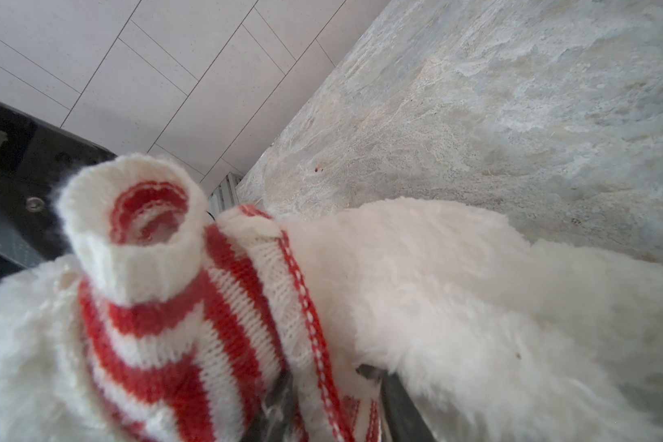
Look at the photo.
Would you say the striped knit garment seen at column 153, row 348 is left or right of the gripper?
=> left
